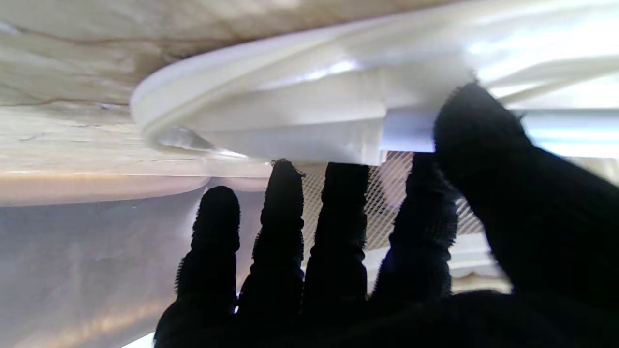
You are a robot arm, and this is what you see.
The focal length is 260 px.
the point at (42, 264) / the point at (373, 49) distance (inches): 15.8
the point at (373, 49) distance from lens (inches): 2.7
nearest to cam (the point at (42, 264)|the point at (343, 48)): point at (343, 48)
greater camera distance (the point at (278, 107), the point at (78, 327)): point at (78, 327)
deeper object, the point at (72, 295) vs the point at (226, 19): point at (72, 295)
